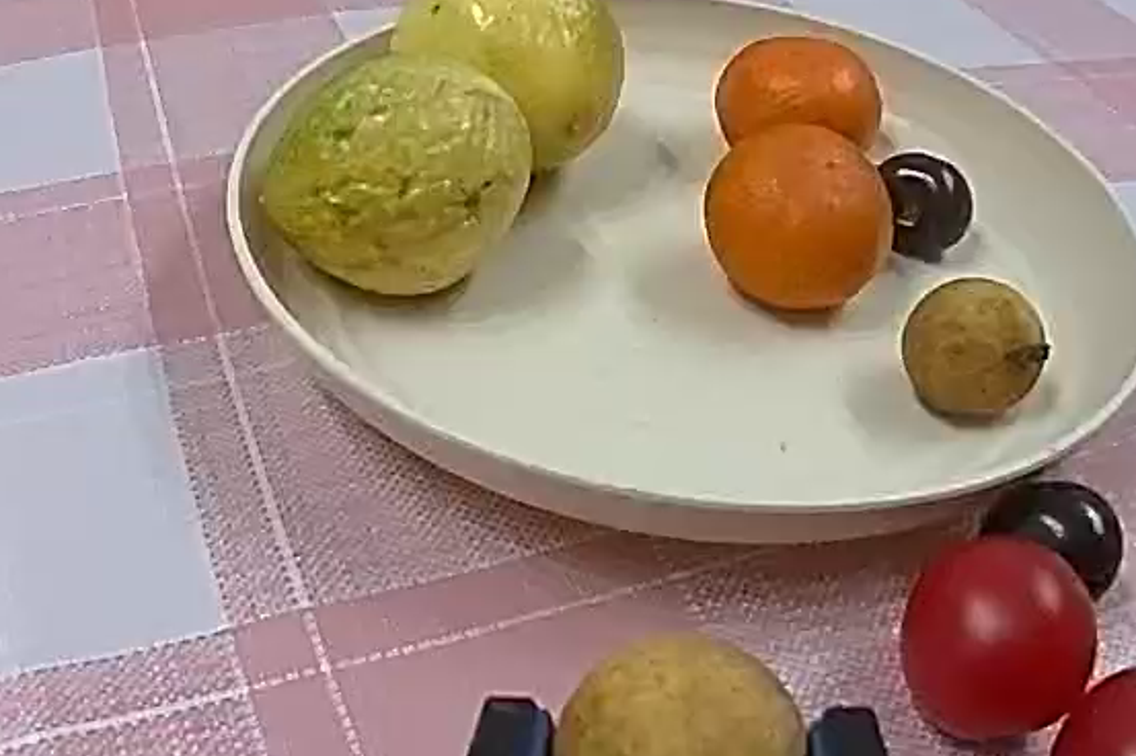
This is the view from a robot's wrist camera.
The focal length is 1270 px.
Q: Judging by the image, how wide do you think the small brown fruit at <978, 346> is?
A: I'd estimate 28 millimetres.
Q: What is the distance between the camera and the cream plate at <602, 383>?
A: Looks like 248 millimetres.
